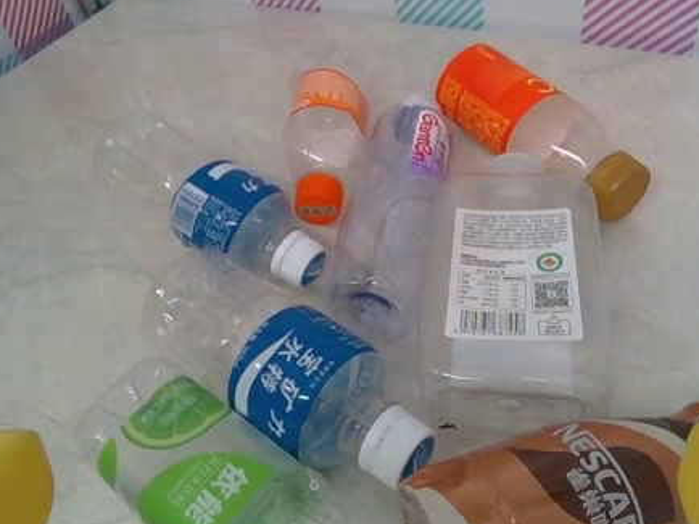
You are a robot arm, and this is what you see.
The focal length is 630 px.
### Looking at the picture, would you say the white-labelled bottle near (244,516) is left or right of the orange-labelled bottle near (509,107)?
left

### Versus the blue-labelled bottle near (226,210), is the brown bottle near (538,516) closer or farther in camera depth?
closer

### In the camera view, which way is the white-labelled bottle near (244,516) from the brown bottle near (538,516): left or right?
left

